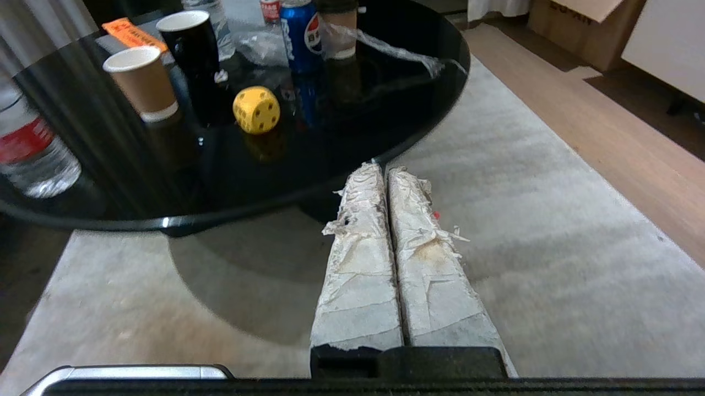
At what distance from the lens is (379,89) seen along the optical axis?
590 mm

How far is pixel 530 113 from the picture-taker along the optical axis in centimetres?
125.0

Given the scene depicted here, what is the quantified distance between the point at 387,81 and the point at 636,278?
0.708 metres

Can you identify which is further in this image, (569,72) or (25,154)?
(569,72)

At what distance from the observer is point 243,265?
0.879 meters

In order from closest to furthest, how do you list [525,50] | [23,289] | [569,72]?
[23,289] < [569,72] < [525,50]

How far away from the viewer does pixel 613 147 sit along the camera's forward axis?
1.102 metres

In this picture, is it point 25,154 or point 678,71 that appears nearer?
point 25,154

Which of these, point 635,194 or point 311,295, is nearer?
point 311,295

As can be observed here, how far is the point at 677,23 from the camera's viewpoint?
1080 mm

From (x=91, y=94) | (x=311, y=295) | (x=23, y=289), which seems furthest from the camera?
(x=23, y=289)

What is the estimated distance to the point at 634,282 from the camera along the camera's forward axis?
2.533 feet

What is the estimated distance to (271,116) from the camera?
1.694 ft

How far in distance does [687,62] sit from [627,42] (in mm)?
304

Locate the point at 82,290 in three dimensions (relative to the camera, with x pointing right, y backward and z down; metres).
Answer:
(-0.664, -0.864, 0.222)

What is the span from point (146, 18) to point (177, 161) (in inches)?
25.76

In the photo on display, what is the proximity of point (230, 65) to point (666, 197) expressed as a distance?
3.743 ft

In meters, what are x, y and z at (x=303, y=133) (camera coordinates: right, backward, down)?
(-0.072, -0.518, -0.097)

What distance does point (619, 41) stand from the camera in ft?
4.342

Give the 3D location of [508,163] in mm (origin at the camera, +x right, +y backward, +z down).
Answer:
(475, -1073, -111)

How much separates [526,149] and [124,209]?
109.2 cm

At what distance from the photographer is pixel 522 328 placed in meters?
0.718

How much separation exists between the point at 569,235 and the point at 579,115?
1.929 feet
